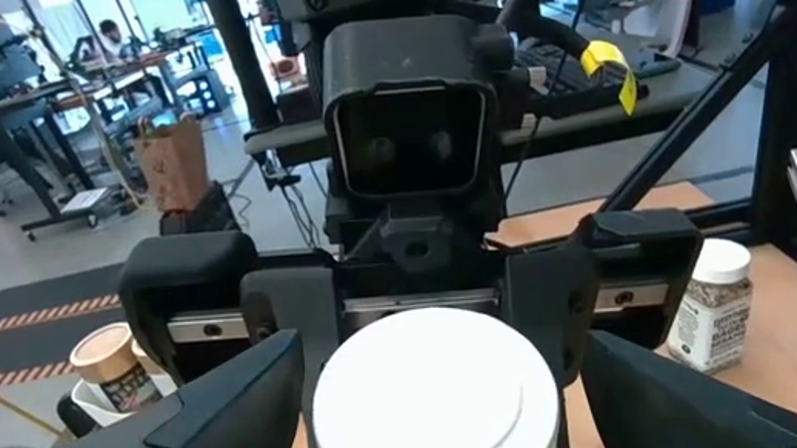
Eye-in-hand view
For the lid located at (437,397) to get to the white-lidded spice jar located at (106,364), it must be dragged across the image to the left.
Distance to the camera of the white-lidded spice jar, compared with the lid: farther.
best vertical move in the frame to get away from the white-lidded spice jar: up
